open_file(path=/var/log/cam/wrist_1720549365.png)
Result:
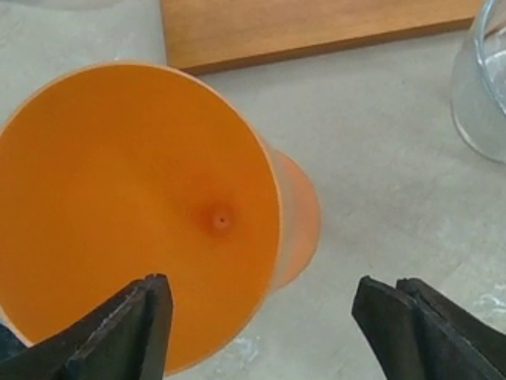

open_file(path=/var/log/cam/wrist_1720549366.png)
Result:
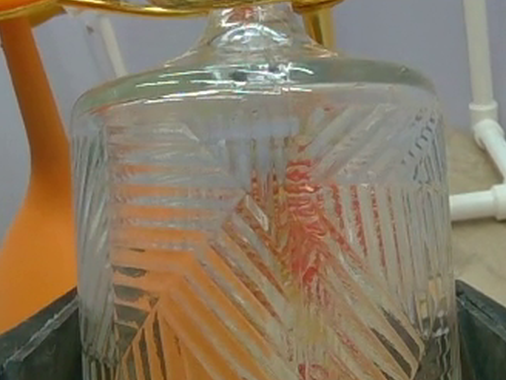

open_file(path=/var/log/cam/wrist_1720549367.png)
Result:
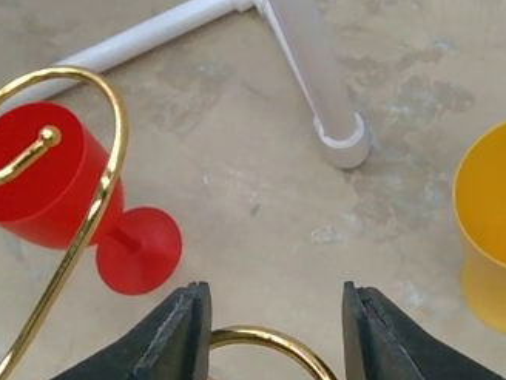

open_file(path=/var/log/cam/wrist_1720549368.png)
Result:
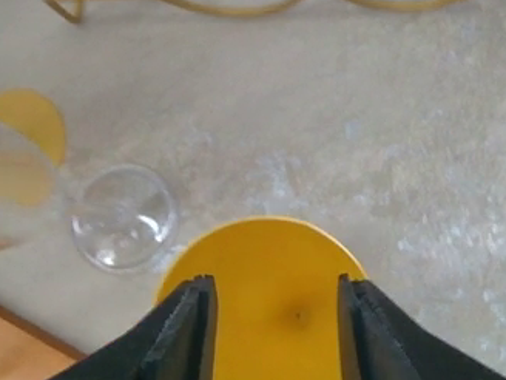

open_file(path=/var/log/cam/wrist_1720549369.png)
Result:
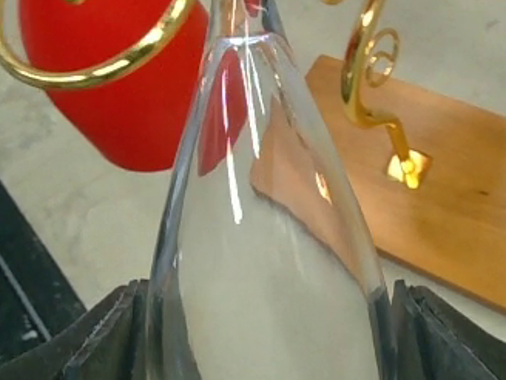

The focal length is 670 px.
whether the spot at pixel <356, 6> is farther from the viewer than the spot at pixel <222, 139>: Yes
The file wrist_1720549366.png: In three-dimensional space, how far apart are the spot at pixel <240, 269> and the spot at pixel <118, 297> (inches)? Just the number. 0.8
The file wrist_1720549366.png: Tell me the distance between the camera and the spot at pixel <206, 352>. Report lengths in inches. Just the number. 3.7
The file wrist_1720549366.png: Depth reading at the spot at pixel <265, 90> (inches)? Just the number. 3.6
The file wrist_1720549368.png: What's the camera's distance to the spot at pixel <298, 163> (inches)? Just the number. 16.0
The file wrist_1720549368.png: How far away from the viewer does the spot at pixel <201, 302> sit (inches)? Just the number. 5.2
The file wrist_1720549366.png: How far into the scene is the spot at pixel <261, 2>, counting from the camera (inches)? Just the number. 4.0
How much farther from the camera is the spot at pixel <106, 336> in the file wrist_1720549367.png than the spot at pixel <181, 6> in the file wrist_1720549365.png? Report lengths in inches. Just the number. 8.2
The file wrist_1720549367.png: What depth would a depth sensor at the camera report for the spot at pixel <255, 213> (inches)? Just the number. 21.2
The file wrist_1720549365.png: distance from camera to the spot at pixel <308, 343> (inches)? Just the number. 12.9
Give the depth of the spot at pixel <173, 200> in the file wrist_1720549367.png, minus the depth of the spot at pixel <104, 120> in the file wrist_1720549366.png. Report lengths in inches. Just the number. 18.4
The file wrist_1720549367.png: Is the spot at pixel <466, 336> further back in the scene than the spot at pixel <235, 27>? No
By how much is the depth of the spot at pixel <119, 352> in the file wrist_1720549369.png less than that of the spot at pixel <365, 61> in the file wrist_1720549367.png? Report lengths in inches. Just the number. 18.3
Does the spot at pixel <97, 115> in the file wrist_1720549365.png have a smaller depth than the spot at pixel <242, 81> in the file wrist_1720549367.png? Yes
